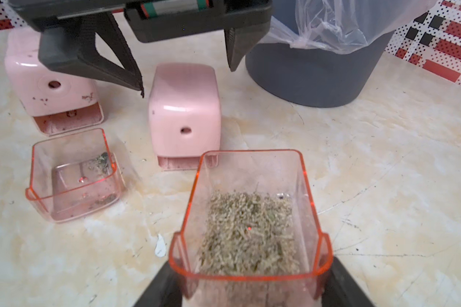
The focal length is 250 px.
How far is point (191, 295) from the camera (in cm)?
8.6
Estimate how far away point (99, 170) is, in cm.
22.6
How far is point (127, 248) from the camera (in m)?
0.182
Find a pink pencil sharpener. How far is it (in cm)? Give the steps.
Location: (183, 100)
Edge pixels: (148, 117), (220, 114)
Size in the image = √((220 − 148)² + (117 − 114)²) = 72 px
Actual size ≈ 5.4 cm
Distance from the camera = focal length × actual size / size in the image = 250 × 5.4 / 72 = 18.8 cm
